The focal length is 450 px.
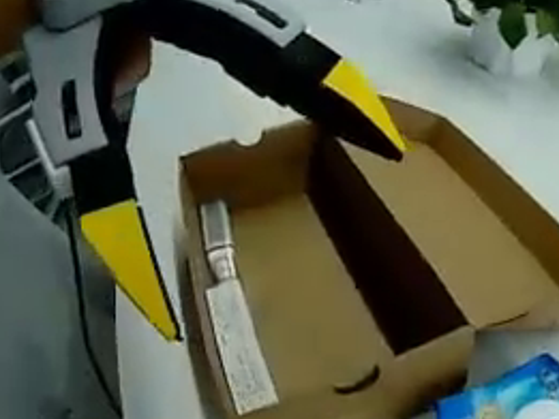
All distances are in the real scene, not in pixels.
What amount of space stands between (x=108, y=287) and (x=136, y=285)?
0.353 meters

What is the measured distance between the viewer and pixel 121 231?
147 millimetres

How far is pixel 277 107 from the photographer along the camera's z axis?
69.6cm

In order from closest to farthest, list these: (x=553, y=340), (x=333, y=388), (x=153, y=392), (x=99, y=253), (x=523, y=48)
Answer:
(x=99, y=253) → (x=333, y=388) → (x=553, y=340) → (x=153, y=392) → (x=523, y=48)

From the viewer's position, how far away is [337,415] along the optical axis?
247 millimetres

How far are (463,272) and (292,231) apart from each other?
0.178m

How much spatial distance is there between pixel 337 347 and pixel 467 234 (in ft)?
0.542

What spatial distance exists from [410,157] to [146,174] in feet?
1.163

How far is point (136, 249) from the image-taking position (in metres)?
0.146

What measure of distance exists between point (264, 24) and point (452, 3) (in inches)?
29.92

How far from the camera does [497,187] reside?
0.411 meters

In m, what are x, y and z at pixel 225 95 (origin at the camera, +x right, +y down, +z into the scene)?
(-0.101, -0.197, 0.772)

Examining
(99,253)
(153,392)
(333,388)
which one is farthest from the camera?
(153,392)

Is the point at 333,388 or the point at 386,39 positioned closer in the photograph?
the point at 333,388

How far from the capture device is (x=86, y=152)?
0.152 m

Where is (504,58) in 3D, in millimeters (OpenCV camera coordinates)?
(365, -269, 672)

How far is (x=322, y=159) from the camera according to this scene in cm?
46.9

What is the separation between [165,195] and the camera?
56.2 centimetres

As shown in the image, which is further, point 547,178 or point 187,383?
point 547,178

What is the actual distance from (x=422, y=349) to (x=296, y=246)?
0.223m

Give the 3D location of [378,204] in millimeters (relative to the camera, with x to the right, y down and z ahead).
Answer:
(77, -4, 350)

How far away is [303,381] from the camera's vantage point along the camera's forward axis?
12.87 inches
